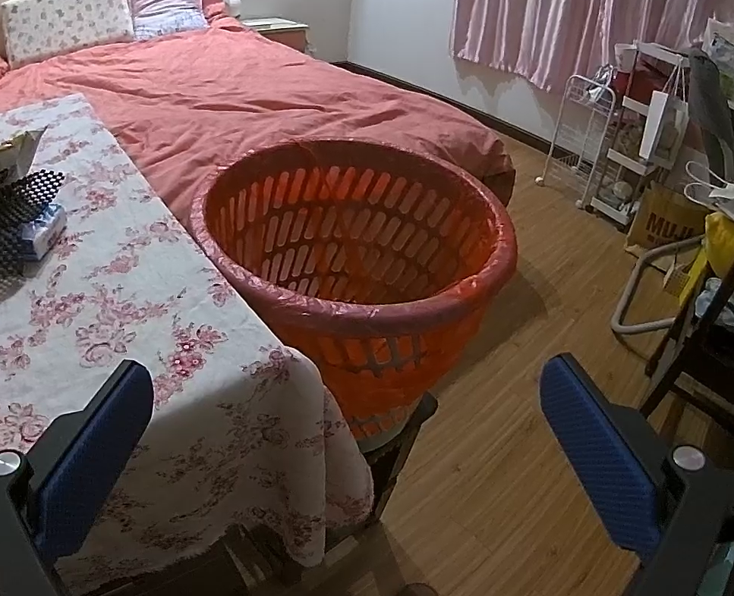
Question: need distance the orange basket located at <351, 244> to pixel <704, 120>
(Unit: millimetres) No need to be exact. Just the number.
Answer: 1008

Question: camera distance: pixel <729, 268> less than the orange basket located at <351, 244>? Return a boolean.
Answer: false

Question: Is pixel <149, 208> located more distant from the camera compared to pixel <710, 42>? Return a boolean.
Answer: false

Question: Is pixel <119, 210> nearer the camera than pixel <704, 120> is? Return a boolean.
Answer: true

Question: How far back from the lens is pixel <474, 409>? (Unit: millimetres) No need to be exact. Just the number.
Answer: 1070

